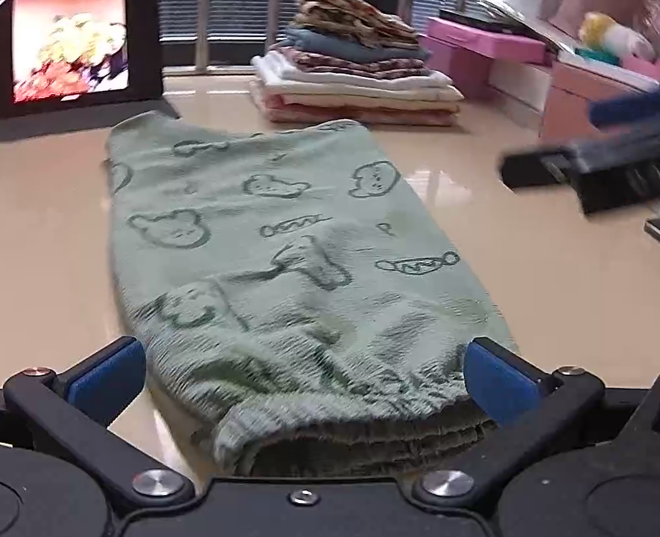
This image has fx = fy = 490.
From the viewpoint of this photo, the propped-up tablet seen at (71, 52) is 0.612 m away.
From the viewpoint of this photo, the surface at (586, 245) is 0.427 m away.
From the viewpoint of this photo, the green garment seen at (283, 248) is 0.357 m away.
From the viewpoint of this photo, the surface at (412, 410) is 0.209 m away.
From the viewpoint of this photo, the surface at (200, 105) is 0.680 m away.
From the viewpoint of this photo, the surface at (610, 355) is 0.298 m away.
